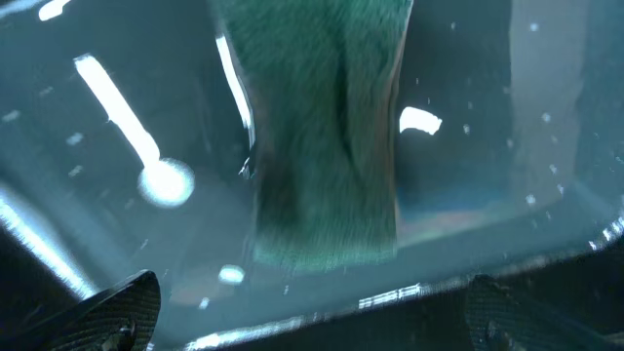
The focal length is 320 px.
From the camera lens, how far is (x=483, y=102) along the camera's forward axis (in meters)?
0.116

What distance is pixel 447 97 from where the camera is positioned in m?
0.115

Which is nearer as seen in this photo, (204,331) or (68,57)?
(68,57)

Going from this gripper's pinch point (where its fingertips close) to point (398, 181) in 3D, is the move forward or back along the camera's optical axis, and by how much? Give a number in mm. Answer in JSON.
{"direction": "forward", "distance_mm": 36}

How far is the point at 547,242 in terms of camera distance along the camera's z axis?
151 millimetres

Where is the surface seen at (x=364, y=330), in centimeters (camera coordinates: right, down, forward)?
(2.6, 7.8, 16.0)

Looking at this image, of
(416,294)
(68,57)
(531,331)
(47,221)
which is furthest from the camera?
(416,294)

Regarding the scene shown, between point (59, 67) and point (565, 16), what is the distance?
169 mm

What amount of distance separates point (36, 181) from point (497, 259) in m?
0.208

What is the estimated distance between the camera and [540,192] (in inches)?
5.36

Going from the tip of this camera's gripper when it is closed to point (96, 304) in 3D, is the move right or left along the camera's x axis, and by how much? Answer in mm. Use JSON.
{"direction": "left", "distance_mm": 47}

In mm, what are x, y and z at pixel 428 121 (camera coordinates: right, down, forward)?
(44, -21, 119)

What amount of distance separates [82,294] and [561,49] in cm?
22.7

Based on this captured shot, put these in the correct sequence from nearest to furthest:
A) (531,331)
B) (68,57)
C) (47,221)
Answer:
(531,331)
(68,57)
(47,221)

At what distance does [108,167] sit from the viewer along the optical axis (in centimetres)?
12.4

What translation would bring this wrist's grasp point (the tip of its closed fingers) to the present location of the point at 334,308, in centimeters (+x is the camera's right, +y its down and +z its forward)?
(1.3, 3.6, 7.2)

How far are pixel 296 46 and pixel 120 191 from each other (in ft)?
0.306

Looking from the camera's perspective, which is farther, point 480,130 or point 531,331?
point 480,130

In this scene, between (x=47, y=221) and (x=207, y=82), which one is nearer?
(x=207, y=82)

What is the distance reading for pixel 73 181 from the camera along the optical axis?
12.6cm

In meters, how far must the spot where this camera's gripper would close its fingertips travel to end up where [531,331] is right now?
0.056

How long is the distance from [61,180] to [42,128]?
2.2cm

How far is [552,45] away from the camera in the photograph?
0.107m

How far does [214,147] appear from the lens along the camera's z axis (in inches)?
4.79

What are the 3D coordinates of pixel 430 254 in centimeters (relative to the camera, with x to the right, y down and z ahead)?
(5.7, 3.8, 15.2)

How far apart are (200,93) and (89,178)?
6.0 cm

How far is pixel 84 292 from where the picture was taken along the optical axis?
0.153 m
